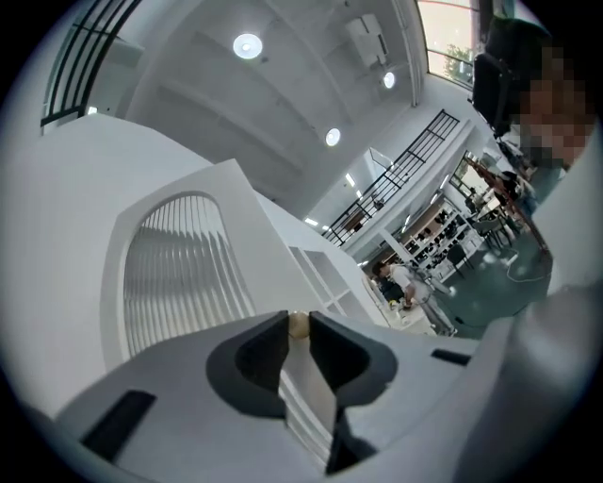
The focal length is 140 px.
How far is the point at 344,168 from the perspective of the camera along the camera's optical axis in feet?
18.396

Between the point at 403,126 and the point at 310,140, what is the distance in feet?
12.113

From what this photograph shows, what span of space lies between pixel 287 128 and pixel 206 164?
3883 millimetres

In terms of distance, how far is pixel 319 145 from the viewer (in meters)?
4.715

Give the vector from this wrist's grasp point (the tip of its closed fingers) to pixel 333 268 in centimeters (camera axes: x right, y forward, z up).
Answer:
(20.6, 79.9, -12.3)

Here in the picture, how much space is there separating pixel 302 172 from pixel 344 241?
3.167 m

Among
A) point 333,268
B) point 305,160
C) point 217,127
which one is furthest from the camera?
point 305,160

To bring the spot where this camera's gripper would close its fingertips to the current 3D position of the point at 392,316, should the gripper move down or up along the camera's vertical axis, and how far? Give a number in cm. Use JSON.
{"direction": "down", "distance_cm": 103.1}

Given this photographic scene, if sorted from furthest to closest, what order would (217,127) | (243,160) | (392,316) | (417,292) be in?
(243,160) > (217,127) > (392,316) > (417,292)

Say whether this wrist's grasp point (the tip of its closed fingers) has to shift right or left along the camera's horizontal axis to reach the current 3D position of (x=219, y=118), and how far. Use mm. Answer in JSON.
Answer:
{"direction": "left", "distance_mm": 2158}

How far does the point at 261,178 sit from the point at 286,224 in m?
3.917

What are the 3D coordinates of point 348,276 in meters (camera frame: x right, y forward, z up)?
(0.622, 1.768, -0.462)

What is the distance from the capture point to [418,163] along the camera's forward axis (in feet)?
12.077

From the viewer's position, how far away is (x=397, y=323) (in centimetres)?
150.5

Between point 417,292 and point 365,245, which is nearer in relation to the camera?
point 417,292

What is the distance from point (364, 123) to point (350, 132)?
71.3 cm

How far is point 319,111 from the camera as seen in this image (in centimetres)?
377.1

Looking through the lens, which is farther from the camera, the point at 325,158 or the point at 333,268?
the point at 325,158

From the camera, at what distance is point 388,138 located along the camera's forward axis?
4.299 metres

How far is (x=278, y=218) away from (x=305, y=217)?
4.812 metres

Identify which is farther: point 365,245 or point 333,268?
point 365,245

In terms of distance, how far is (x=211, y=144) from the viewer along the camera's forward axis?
3.132m

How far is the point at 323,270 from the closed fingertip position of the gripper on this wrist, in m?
0.850

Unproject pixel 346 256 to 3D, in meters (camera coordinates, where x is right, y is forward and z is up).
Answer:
(0.850, 2.551, -0.272)

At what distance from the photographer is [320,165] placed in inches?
210.38

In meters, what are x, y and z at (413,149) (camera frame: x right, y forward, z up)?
(3.990, 3.723, 3.257)

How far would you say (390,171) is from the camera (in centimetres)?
427.7
